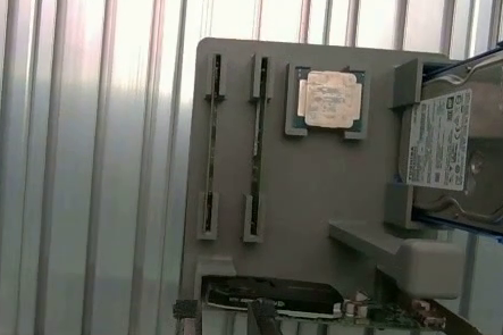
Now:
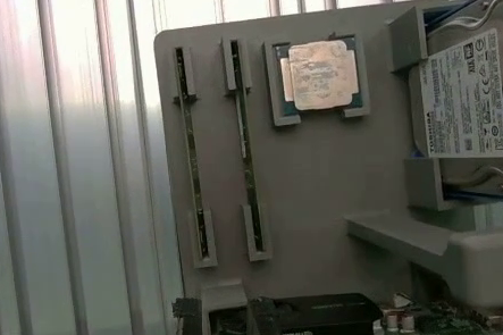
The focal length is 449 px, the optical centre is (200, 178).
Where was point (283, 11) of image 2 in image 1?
[309, 39]
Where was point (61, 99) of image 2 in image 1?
[110, 79]
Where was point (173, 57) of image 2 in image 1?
[212, 61]
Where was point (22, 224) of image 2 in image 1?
[57, 176]
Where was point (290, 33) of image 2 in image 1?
[312, 59]
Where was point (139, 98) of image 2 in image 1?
[175, 89]
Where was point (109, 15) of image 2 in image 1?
[164, 15]
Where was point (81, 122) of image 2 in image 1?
[123, 101]
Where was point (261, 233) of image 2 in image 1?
[257, 220]
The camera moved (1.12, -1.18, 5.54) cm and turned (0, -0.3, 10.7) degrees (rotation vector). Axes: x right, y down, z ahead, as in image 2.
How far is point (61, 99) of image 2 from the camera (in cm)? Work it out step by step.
Same point in image 1: (110, 79)
Lens distortion: small
Corrected for the turn = (110, 79) rotated by (0, 0.3, -10.7) degrees = (96, 97)
Disparity in x = 96 − 61 = 35 px
Pixels from centre = 96 − 200 = -104 px
Depth = (focal length × move right − pixels from centre × move ahead) / disparity = (449 × 1.12 − (-104) × 5.54) / 35 = (502.88 − (-576.16)) / 35 = 1079.04 / 35 = 30.8 cm
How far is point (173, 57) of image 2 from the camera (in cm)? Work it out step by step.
Same point in image 1: (212, 61)
Lens distortion: small
Corrected for the turn = (212, 61) rotated by (0, 0.3, -10.7) degrees = (192, 61)
Disparity in x = 192 − 173 = 19 px
Pixels from centre = 192 − 200 = -8 px
Depth = (focal length × move right − pixels from centre × move ahead) / disparity = (449 × 1.12 − (-8) × 5.54) / 19 = (502.88 − (-44.32)) / 19 = 547.2 / 19 = 28.8 cm
